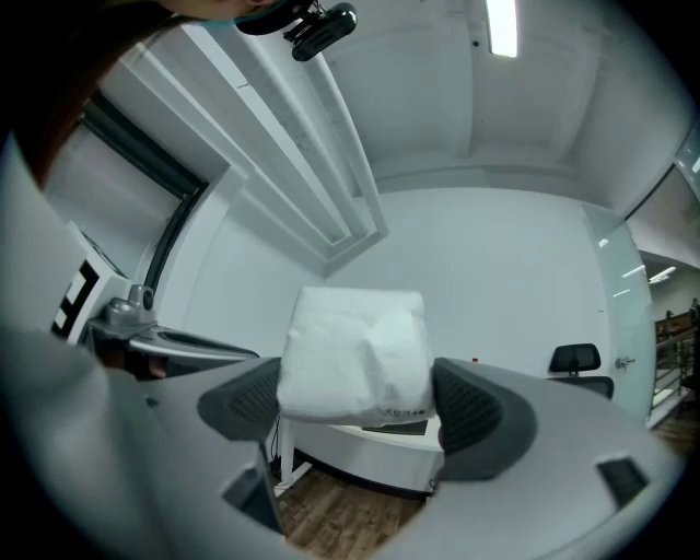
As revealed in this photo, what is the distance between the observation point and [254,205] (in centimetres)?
80.6

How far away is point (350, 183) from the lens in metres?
1.776

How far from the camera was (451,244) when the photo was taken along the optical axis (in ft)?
3.708

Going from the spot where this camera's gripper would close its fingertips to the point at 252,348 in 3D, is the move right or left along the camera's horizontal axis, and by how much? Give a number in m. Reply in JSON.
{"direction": "left", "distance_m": 0.563}

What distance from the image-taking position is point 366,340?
0.079 metres

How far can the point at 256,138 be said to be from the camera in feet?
2.198

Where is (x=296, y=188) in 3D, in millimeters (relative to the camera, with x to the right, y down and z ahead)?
(-401, -621, 1029)

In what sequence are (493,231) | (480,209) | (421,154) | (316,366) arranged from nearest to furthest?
(316,366), (493,231), (480,209), (421,154)

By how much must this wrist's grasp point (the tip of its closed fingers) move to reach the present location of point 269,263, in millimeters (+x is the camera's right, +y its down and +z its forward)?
(-504, -143, 817)

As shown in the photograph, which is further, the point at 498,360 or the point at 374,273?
the point at 374,273

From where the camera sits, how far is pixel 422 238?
48.58 inches

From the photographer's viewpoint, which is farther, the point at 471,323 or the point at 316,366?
the point at 471,323

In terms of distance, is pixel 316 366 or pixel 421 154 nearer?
pixel 316 366

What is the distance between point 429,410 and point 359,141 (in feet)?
3.186

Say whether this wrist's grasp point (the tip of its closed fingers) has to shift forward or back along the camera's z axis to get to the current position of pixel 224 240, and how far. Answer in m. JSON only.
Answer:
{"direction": "forward", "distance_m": 0.560}

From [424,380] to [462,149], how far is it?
2.530 m

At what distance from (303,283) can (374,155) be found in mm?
2048

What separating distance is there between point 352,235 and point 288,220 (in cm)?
62.0

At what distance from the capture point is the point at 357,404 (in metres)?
0.065

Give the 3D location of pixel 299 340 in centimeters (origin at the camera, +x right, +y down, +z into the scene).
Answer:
(-2.9, 3.3, 8.1)

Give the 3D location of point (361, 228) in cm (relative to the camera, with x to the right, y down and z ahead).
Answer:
(5.6, -42.1, 135.1)

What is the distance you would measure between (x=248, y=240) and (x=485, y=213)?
171.0 cm

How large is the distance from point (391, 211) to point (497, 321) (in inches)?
48.09

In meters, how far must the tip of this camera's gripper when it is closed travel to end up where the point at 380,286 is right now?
1.140

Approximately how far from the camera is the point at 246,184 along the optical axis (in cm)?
74.3

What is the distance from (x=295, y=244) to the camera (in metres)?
1.131

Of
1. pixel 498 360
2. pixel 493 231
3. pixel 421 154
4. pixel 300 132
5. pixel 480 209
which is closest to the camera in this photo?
pixel 300 132
